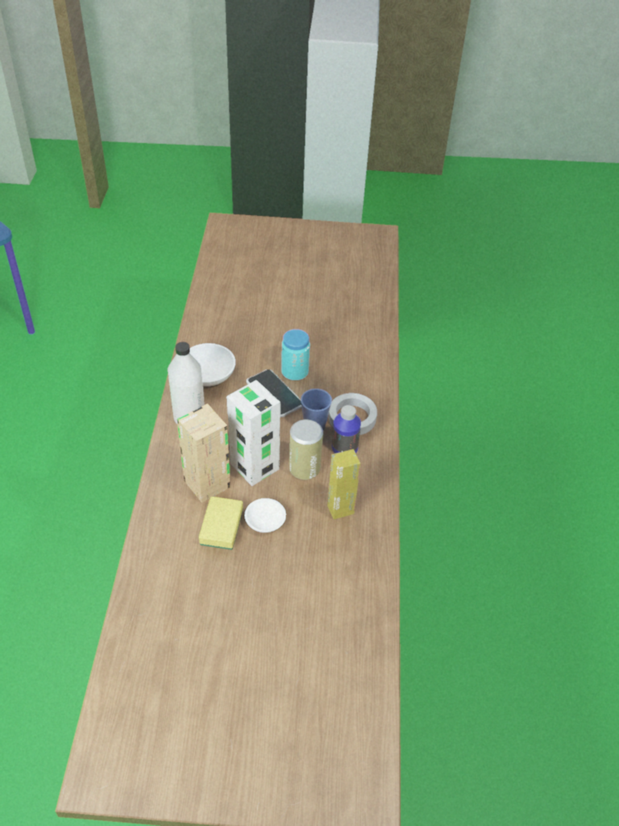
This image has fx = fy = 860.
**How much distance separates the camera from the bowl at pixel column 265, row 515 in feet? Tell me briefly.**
It's about 6 feet away.

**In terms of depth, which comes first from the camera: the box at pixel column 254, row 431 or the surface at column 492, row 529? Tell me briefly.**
The closer one is the box at pixel column 254, row 431.

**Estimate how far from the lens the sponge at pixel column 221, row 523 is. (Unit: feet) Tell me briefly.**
About 6 feet from the camera.

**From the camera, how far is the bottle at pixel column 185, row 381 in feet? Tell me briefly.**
Maybe 6 feet.

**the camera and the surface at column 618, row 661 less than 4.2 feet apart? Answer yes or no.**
No.

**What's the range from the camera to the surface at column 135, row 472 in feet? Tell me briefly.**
About 9 feet from the camera.

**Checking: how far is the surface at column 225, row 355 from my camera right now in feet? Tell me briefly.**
7 feet.

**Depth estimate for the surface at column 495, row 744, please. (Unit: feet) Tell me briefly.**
Maybe 8 feet.

